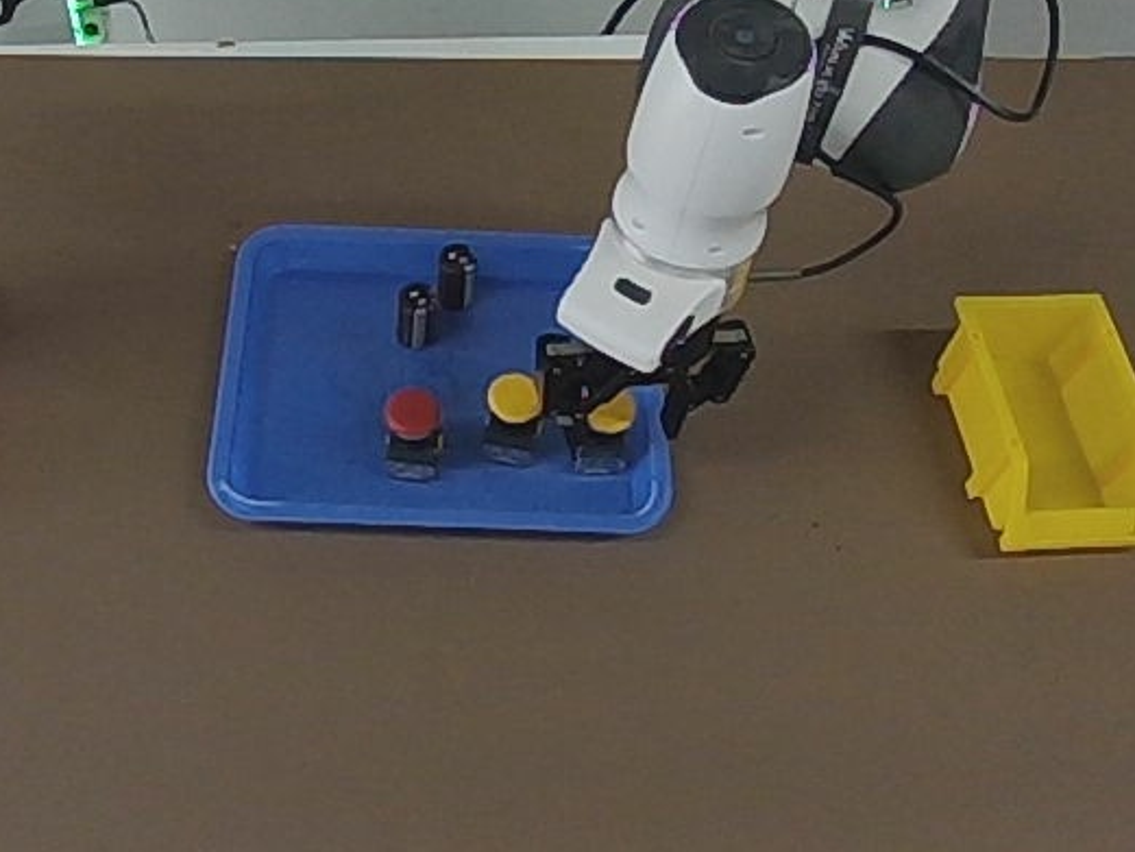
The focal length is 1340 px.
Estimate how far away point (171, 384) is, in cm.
103.5
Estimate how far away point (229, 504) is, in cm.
95.8
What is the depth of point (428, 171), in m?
1.167
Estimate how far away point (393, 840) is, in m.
0.841
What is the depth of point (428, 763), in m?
0.870
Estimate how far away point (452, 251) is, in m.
1.059
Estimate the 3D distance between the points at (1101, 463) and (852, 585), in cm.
21.9
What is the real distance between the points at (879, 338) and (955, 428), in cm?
9.3
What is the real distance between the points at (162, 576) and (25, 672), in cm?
11.0
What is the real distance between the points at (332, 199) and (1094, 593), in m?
0.655
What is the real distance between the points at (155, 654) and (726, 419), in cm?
45.7
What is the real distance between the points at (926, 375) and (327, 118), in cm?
55.0
